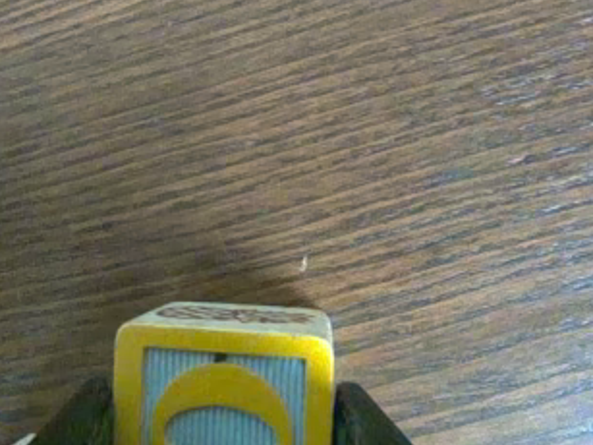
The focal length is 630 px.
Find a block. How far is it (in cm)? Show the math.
Location: (223, 366)
Endpoints: (116, 417), (331, 417)
Span in the image = 331 - 116 = 215 px
True span ~ 2.8 cm
Distance = focal length * true span / span in the image = 630 * 2.8 / 215 = 8.2 cm
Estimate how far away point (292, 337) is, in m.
0.08
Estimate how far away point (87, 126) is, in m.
0.13
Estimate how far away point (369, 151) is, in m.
0.12
